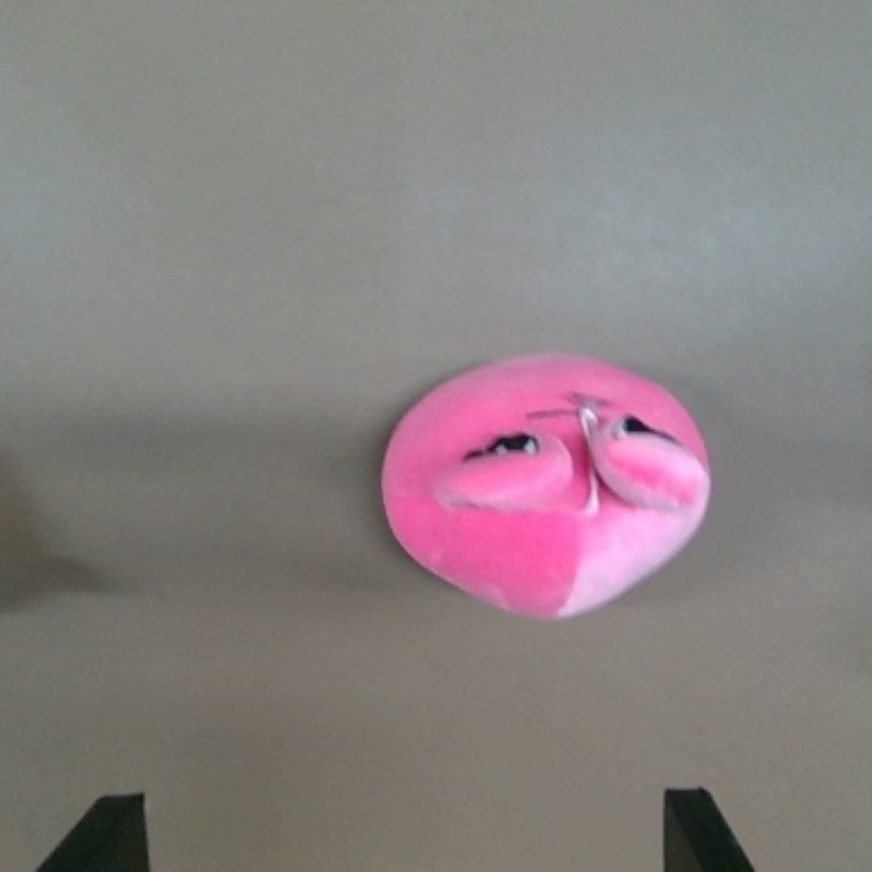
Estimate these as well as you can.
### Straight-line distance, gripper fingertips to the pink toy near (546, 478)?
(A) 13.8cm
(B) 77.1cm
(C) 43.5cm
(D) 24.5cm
D

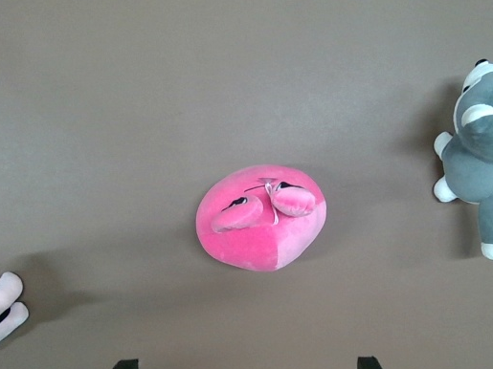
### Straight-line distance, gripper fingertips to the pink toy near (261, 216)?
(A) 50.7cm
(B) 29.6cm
B

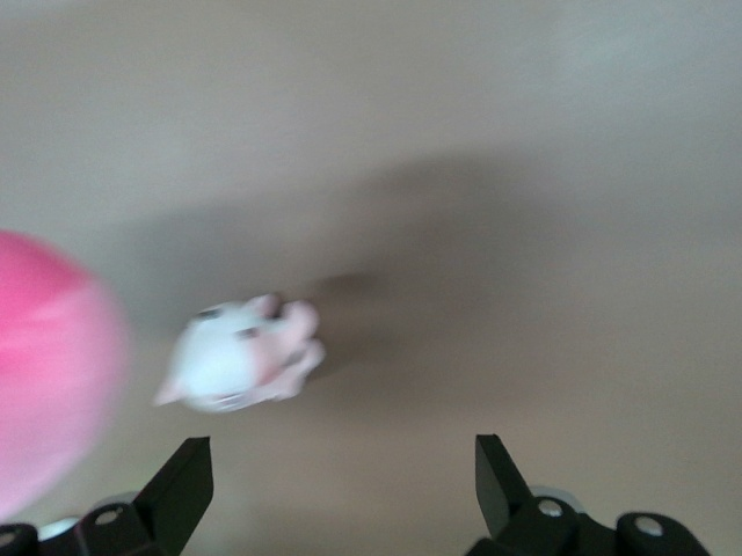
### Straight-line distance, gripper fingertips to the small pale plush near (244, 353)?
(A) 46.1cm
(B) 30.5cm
B

